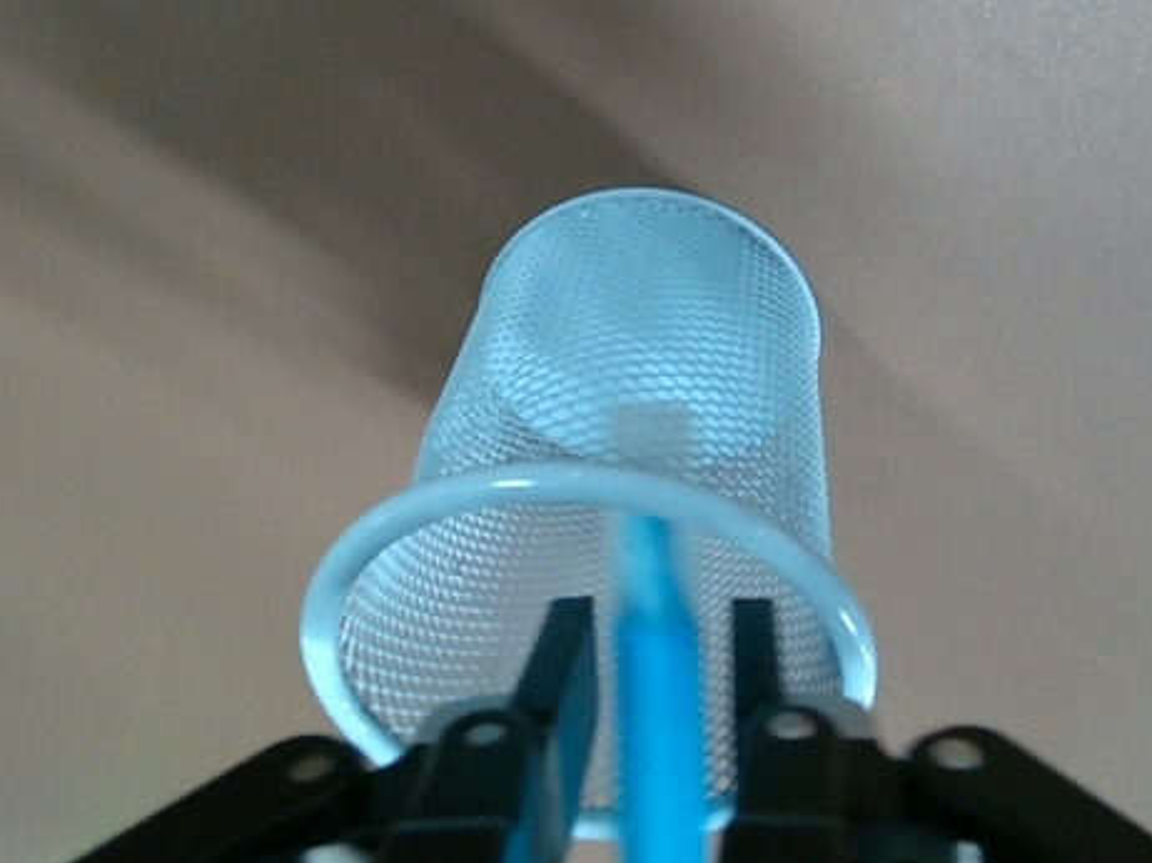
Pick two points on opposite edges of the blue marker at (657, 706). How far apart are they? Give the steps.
Physical size ≈ 1.2 cm
Endpoints: (616, 707), (700, 705)
Apparent size = sqrt((700 - 616)^2 + (707 - 705)^2) = 84 px
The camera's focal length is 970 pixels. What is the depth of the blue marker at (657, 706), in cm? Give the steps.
Depth = focal length * physical size / apparent size = 970 * 1.2 / 84 = 13.9 cm
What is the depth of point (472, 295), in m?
0.22
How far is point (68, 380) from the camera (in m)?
0.24
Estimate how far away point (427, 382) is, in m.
0.24
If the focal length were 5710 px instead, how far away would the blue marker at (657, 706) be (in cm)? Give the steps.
Depth = focal length * physical size / apparent size = 5710 * 1.2 / 84 = 81.6 cm
